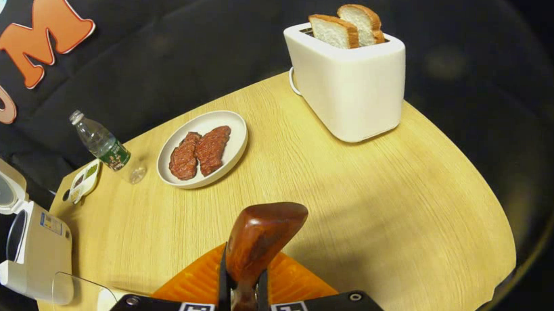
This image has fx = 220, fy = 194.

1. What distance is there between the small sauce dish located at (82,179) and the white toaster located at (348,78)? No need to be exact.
About 767 mm apart.
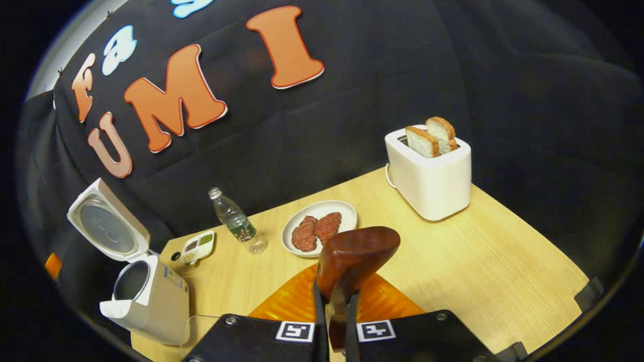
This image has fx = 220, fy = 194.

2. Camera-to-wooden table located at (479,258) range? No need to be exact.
About 279 mm from the camera.
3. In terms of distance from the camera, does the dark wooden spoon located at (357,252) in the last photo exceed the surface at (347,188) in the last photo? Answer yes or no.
no
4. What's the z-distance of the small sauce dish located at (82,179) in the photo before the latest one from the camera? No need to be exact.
Approximately 482 mm.
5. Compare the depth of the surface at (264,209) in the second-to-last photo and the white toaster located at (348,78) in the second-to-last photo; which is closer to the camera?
the surface at (264,209) in the second-to-last photo
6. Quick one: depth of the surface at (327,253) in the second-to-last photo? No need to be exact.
Roughly 223 mm.
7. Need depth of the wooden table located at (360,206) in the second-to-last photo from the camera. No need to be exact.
Estimated at 252 mm.
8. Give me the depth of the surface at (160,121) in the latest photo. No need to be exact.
About 555 mm.
